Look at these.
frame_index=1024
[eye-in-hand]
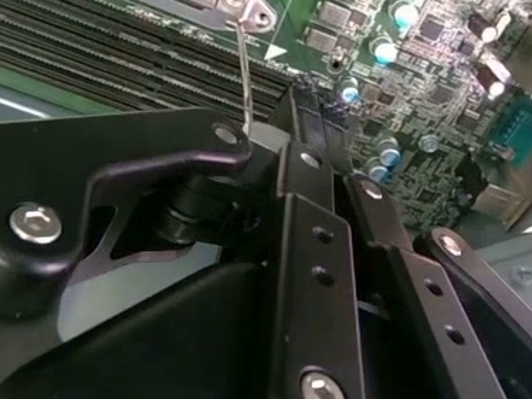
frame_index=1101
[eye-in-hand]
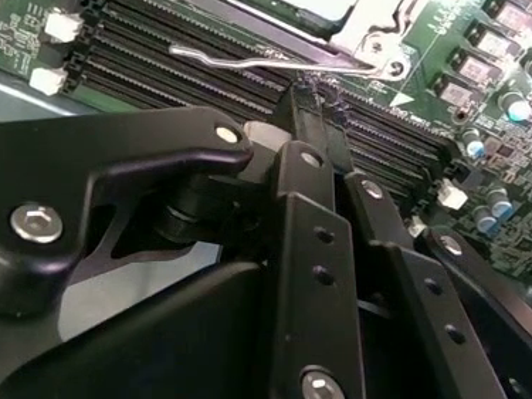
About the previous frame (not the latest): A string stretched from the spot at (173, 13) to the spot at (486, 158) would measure 13.7 cm.
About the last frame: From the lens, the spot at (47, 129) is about 8.7 cm away.
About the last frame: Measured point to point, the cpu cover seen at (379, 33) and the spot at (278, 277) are 12.5 cm apart.
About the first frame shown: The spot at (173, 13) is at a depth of 19.6 cm.
